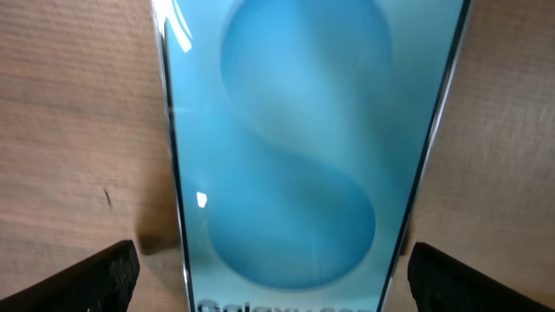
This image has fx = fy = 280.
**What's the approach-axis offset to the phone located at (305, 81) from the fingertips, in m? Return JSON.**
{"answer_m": 0.006}

